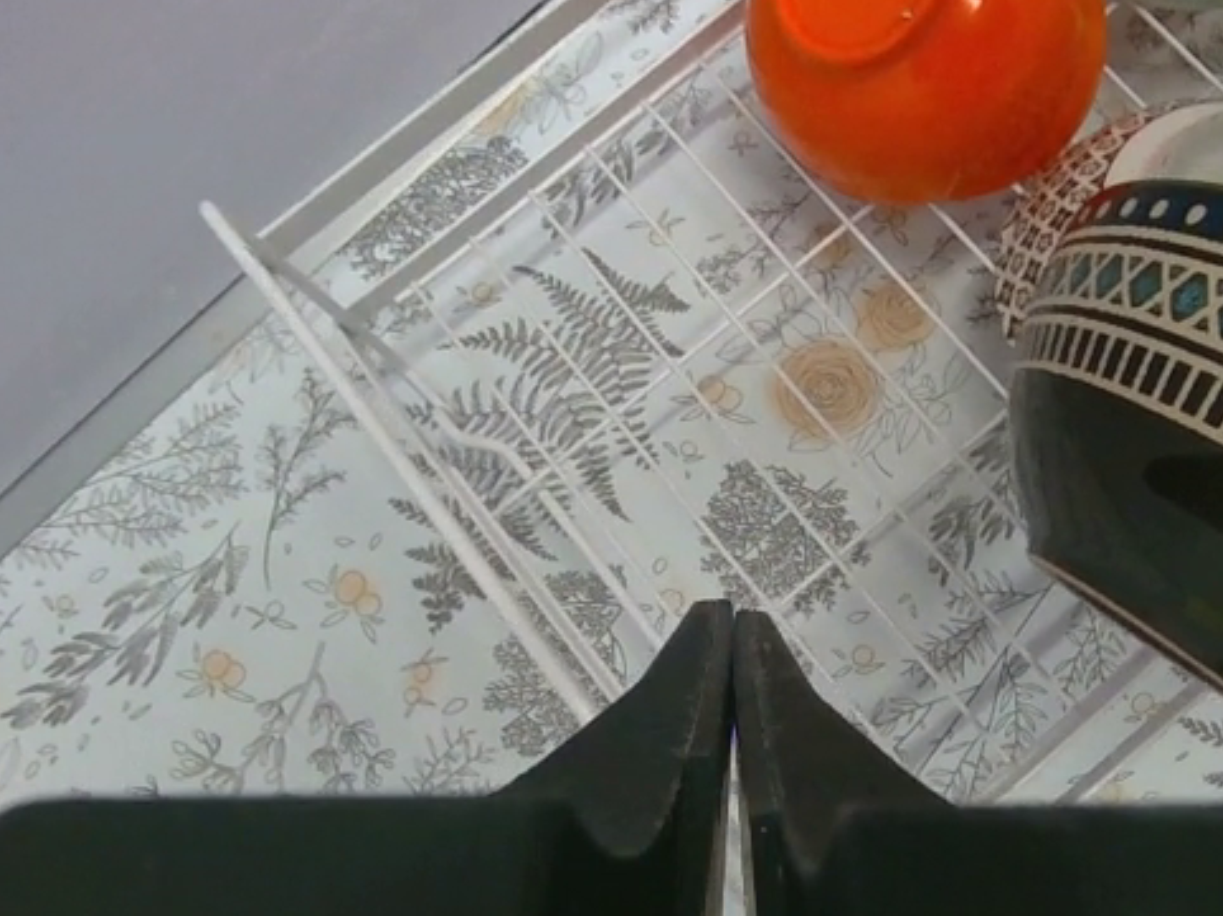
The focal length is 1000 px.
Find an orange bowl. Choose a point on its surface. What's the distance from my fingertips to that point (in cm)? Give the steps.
Where the fingertips would meet: pixel (732, 629), depth ≈ 14.9 cm
Orange bowl: pixel (927, 24), depth ≈ 27.8 cm
Ahead = object depth - fingertip depth = 27.8 - 14.9 = 12.9 cm
Right of the fingertips ≈ 5.4 cm
Down from the fingertips ≈ -15.4 cm
Distance = √(ahead² + right² + down²) = √(12.9² + 5.4² + (-15.4)²) = 20.8 cm
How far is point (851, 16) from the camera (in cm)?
28.2
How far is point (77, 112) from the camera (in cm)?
32.3
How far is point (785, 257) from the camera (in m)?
0.383
